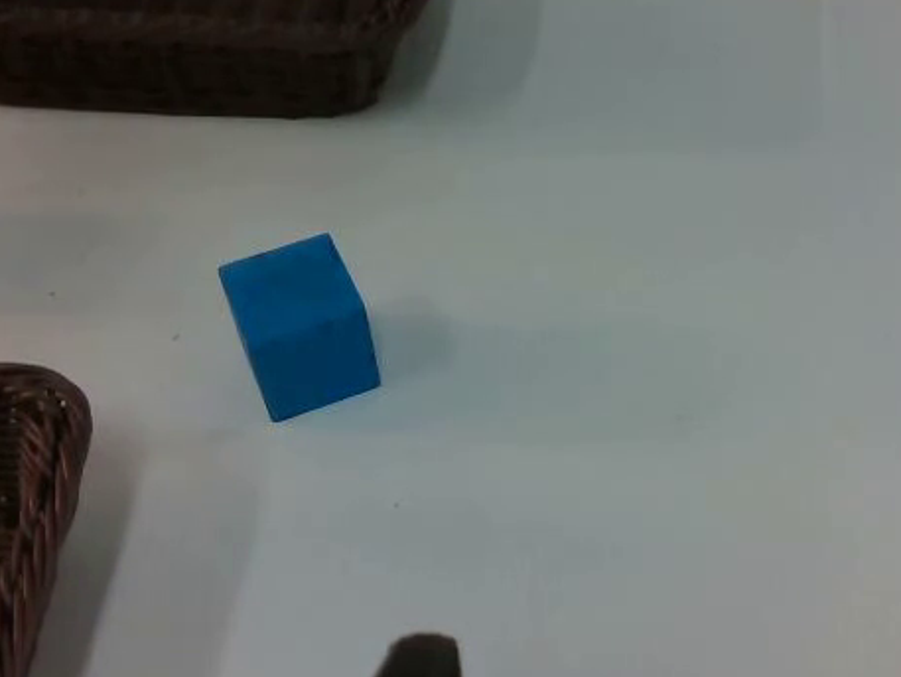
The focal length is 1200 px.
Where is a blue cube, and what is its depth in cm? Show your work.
Location: (300, 312)
Edges: (277, 249), (330, 403)
Span in pixels = sqrt((330 - 277)**2 + (403 - 249)**2) = 163 px
Real span ~ 6.8 cm
Depth = focal length * real span / span in pixels = 1200 * 6.8 / 163 = 50.1 cm
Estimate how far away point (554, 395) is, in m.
0.507
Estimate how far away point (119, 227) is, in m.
0.588
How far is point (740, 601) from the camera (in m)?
0.440
